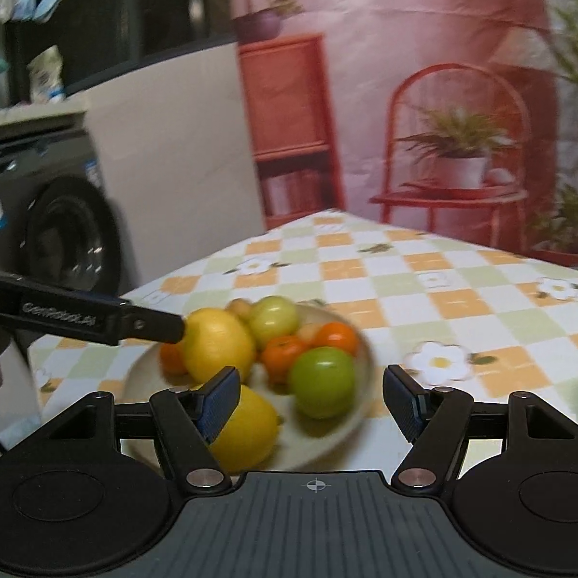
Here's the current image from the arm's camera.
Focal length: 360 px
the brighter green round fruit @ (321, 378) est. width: 4.3 cm.
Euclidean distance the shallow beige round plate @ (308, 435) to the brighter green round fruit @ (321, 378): 4.1 cm.
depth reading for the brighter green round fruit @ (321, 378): 22.0 cm.
